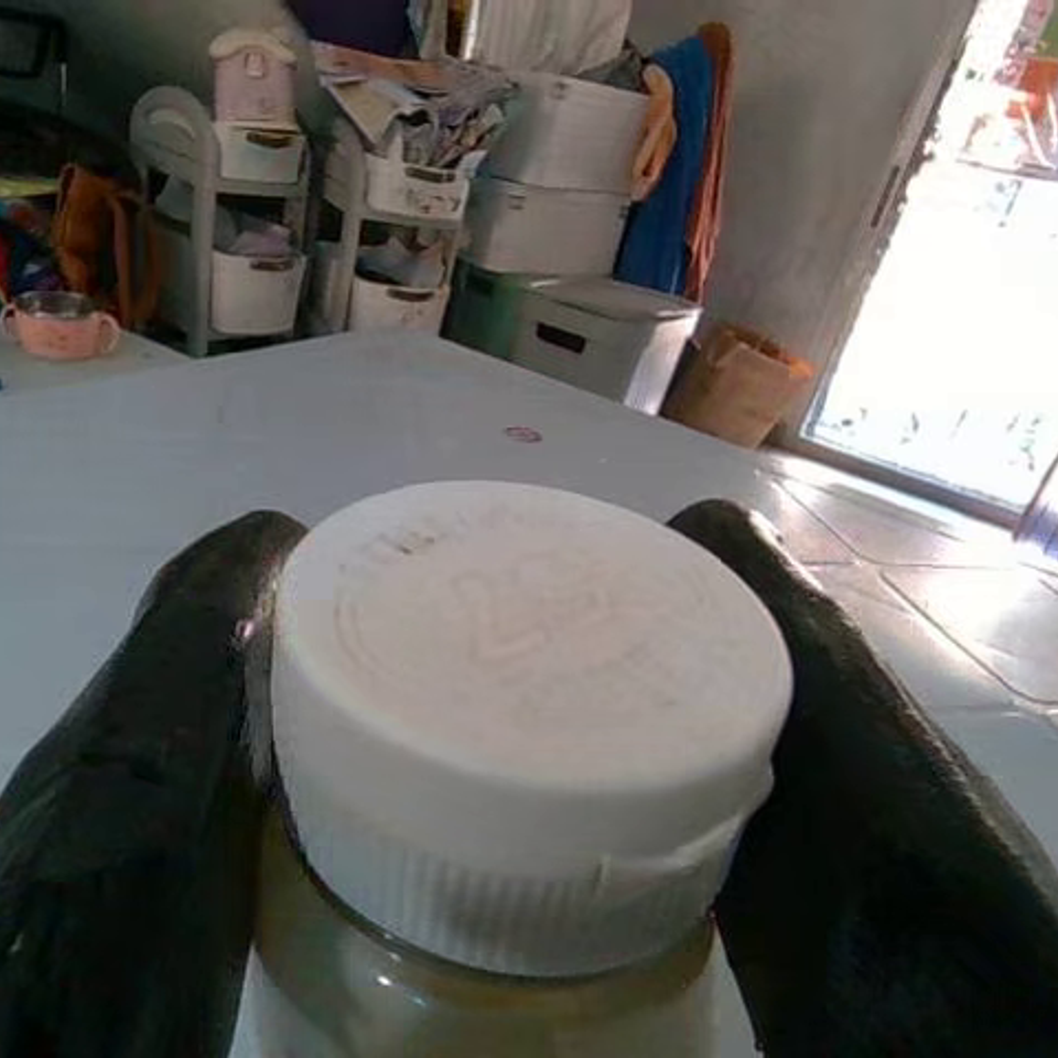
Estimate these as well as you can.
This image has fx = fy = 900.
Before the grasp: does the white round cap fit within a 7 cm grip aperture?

yes

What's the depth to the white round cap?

5.9 cm

